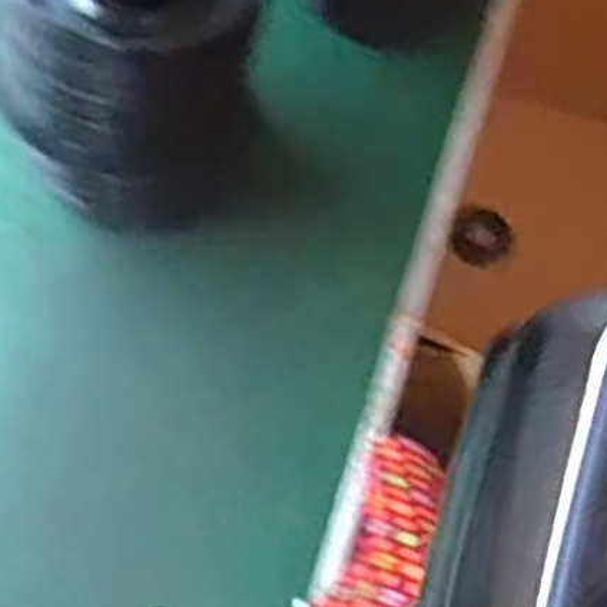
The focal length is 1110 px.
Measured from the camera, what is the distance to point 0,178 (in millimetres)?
634

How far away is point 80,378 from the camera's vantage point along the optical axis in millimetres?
587

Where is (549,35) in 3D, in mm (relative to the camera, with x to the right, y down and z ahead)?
(245, -267, 1127)

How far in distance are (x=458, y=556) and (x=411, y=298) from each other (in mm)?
317

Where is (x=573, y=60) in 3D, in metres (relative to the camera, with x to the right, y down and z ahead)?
(0.269, -0.241, 1.124)

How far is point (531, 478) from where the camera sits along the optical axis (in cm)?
31.2

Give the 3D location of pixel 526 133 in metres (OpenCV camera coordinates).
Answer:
(0.240, -0.182, 1.211)

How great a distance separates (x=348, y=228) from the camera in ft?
2.082

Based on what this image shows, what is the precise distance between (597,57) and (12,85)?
720 millimetres

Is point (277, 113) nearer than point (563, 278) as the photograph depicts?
Yes

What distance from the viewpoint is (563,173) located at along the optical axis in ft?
3.971

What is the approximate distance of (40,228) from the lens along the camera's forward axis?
0.619 m

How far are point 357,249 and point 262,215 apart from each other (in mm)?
57

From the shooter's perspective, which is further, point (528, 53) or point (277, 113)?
point (528, 53)

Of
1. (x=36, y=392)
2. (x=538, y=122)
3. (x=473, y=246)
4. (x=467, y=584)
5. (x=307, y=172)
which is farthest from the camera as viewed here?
(x=538, y=122)

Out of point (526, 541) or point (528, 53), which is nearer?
point (526, 541)

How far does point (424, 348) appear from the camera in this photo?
635mm

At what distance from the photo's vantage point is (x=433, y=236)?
63.7cm

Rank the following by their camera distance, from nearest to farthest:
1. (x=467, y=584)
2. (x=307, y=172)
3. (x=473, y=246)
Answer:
(x=467, y=584), (x=307, y=172), (x=473, y=246)

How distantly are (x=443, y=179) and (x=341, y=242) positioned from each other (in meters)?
0.070

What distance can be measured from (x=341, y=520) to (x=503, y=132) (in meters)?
0.770

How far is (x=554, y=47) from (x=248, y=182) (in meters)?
0.598

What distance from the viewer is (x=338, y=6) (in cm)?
65.2
